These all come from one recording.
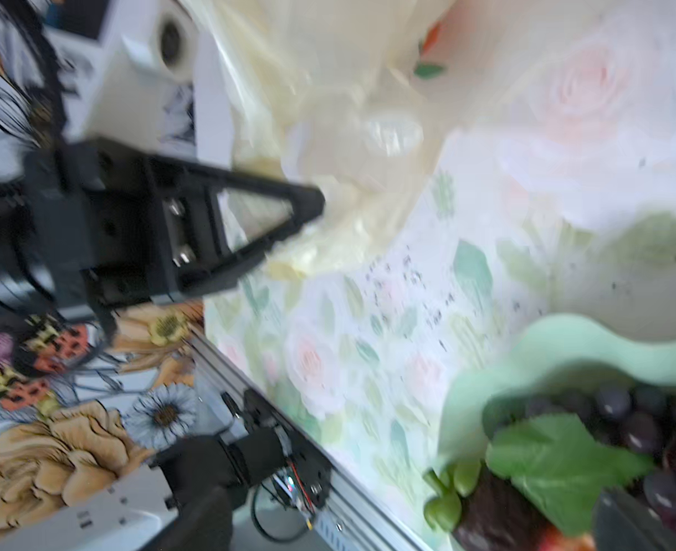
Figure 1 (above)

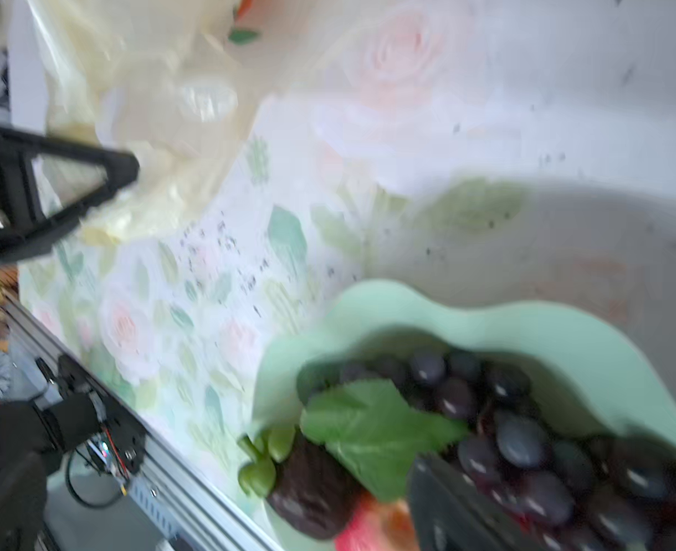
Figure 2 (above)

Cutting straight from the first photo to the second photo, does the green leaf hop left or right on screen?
left
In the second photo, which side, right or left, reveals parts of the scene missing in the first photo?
right
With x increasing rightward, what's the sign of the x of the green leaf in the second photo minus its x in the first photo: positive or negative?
negative
